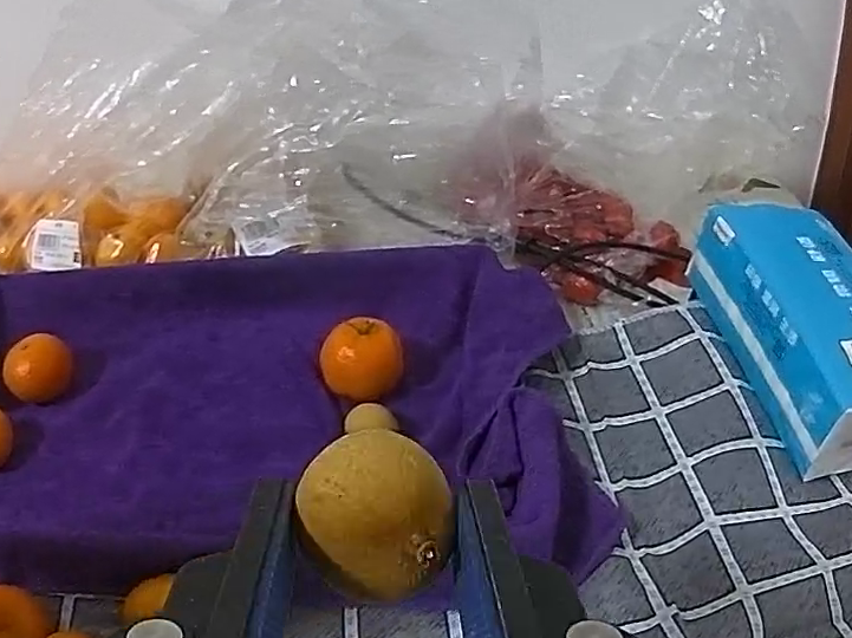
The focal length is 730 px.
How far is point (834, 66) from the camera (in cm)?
51.5
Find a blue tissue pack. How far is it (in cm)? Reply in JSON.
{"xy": [849, 389], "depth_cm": 27.6}
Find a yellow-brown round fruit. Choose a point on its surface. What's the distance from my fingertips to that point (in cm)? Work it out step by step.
Where the fingertips would meet: at (380, 517), depth ≈ 12.9 cm
Yellow-brown round fruit: at (370, 501), depth ≈ 10.8 cm
Ahead = object depth - fingertip depth = 10.8 - 12.9 = -2.1 cm
Right of the fingertips ≈ -0.2 cm
Down from the fingertips ≈ -0.9 cm
Straight-line distance = sqrt(ahead^2 + right^2 + down^2) = sqrt((-2.1)^2 + (-0.2)^2 + (-0.9)^2) = 2.3 cm
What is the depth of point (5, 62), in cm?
50.4
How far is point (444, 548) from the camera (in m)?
0.112
